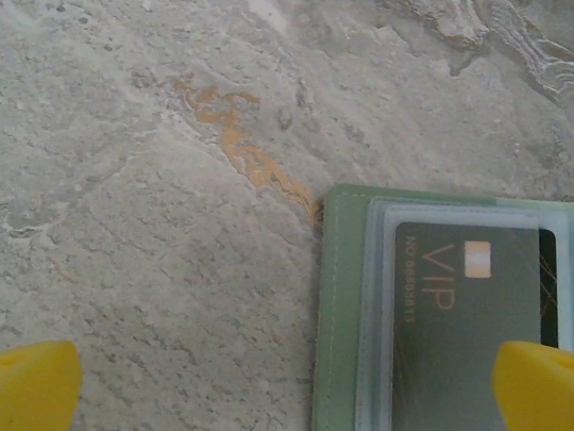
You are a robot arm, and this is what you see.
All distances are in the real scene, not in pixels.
How far off is the spot at pixel <281, 430> from the spot at pixel <210, 352>? About 3.2 cm, straight-line.
How far back from the lens is the spot at pixel <326, 185>? The spot at pixel <326, 185> sits about 13.6 cm away.
How far is the spot at pixel <281, 430> from me, looking through this camera? 12.6 cm or so.
Could you estimate how far the spot at pixel <195, 48> is from the camera? I'd estimate 13.6 cm.
Now find how far the spot at pixel <351, 129> is from the spot at pixel <293, 23>. I get 4.1 cm.
Tell me the distance from the viewpoint to the spot at pixel <351, 129>. Looks like 13.9 cm.
